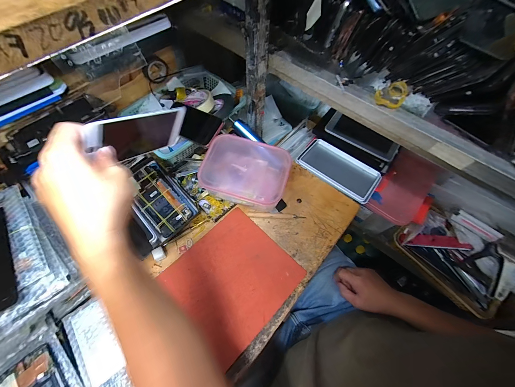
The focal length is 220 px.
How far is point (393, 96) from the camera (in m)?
0.33
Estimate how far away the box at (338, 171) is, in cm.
58.2
